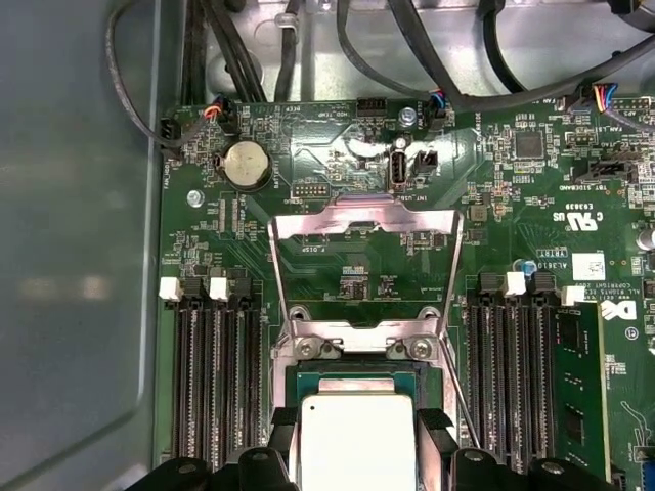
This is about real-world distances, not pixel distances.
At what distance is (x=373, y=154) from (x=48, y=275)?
12.9 cm

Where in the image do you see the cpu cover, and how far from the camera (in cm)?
(359, 218), 12.7 cm

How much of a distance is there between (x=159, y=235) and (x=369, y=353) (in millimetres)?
107

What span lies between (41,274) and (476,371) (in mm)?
158

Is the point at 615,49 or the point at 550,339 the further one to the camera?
the point at 615,49

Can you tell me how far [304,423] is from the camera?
14.3 centimetres

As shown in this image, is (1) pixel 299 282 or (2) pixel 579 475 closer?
(2) pixel 579 475

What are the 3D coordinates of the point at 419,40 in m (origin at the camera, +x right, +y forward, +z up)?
(0.030, 0.131, 0.069)

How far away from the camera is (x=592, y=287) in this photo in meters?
0.167

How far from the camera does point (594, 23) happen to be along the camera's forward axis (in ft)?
0.627

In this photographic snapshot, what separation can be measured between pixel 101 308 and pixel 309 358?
8.0 cm

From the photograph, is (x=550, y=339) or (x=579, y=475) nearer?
(x=579, y=475)

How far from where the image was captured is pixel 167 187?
0.183m

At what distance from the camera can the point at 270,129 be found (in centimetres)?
18.2

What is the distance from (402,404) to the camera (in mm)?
144

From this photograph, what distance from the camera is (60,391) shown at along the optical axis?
123mm

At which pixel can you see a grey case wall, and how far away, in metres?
(71, 255), 0.128 metres

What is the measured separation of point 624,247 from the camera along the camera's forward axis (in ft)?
0.551

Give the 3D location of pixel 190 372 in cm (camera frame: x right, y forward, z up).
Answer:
(-5.9, 17.3, -5.2)
